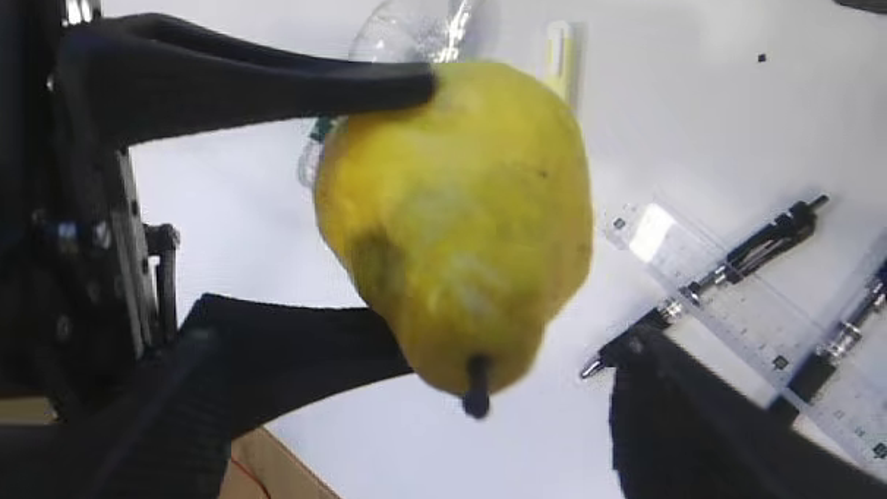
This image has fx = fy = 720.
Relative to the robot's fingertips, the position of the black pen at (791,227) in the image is higher.
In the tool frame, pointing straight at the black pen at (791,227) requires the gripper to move down.
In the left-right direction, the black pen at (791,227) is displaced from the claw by 18.0 centimetres to the right.
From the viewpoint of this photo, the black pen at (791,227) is 33.9 centimetres away.
